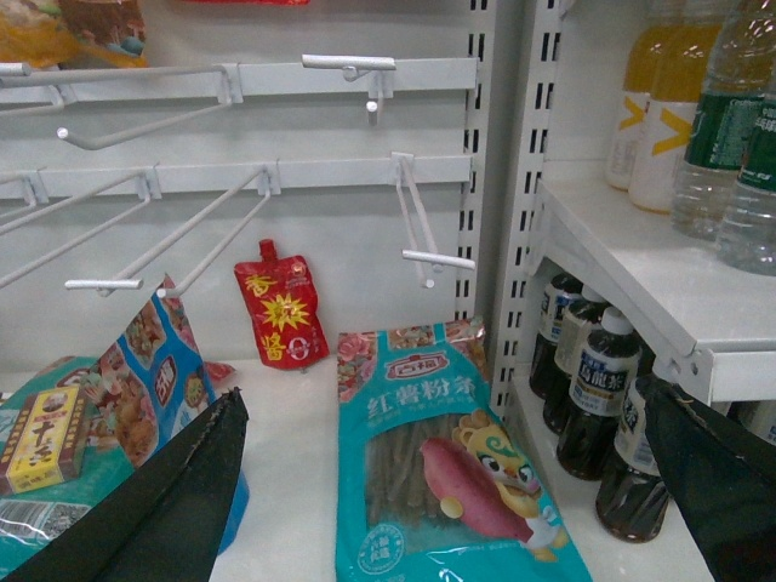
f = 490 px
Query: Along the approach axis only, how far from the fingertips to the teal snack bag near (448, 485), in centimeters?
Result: ~21.4 centimeters
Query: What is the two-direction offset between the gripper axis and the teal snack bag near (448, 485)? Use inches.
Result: right by 1.4 inches / down by 11.4 inches
